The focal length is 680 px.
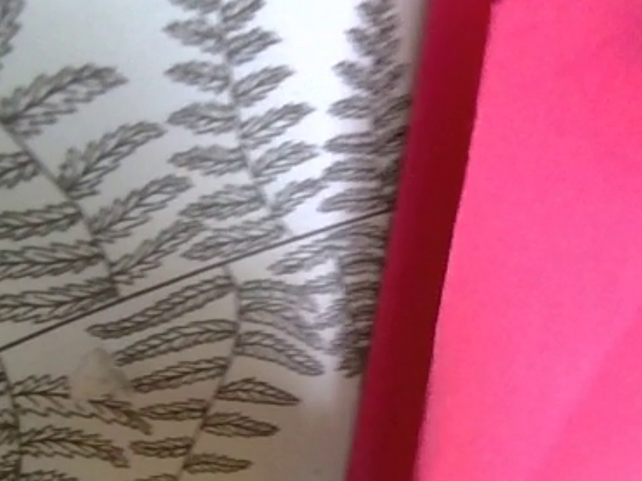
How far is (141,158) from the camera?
7.0 cm

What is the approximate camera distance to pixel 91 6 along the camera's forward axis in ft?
0.21

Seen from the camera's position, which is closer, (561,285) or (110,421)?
(110,421)

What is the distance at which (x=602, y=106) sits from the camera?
0.09 metres

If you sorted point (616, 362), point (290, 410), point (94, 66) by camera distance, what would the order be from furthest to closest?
1. point (616, 362)
2. point (290, 410)
3. point (94, 66)

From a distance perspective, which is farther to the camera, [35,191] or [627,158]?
[627,158]

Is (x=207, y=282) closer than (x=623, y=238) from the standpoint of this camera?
Yes

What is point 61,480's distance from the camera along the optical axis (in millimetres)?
75

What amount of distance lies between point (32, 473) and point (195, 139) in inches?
1.59

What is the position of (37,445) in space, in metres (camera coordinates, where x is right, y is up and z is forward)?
(-0.031, -0.022, 0.073)

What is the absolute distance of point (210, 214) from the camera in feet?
0.25

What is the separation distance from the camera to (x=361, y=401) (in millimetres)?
93

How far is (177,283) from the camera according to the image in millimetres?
75

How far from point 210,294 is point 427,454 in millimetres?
43

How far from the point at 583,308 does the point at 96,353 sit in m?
0.07

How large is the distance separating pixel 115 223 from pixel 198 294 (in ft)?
0.04

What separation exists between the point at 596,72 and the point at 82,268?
0.07m

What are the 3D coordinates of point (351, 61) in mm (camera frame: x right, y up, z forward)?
(3, 20, 78)

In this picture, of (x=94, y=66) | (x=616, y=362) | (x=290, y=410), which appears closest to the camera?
(x=94, y=66)

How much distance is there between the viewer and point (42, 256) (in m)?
0.07

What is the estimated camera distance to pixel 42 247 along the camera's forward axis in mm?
68

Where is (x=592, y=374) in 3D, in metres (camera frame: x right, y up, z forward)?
(0.045, -0.022, 0.107)
